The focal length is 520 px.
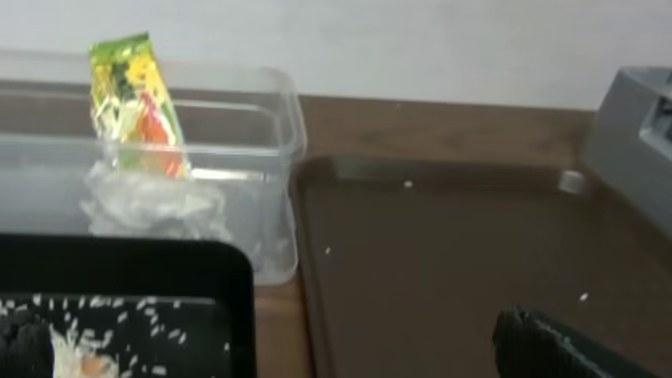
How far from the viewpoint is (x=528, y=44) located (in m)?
0.645

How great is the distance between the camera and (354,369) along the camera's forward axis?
307mm

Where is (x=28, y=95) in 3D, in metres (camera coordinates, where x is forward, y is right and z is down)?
(0.375, -0.239, -0.072)

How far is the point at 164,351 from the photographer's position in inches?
11.45

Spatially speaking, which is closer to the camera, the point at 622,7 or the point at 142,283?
the point at 142,283

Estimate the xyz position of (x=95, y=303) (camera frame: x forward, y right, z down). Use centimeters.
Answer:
(30.8, -14.7, 7.0)

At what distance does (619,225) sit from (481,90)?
0.828 ft

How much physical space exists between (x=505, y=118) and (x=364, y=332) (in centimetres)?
41.3

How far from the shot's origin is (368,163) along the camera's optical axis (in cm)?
48.8

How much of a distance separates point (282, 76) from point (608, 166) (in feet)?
1.144

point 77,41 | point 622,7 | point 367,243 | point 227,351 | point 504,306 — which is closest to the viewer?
point 227,351

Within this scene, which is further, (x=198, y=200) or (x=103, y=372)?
(x=198, y=200)

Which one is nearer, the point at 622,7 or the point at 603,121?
the point at 603,121

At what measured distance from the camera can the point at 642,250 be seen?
452mm

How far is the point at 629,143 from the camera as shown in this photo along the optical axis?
1.721 feet

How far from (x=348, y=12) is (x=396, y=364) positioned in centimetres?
40.2

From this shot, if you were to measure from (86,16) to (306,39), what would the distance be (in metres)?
0.245

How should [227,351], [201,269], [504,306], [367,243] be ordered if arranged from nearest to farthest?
[227,351], [201,269], [504,306], [367,243]

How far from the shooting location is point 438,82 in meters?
0.651

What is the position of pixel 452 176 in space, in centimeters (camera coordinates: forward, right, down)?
(50.3, 10.6, -1.3)

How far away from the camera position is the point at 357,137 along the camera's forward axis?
554mm

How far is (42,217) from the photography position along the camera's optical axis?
29.0 centimetres

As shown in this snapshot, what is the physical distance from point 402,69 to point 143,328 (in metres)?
0.445
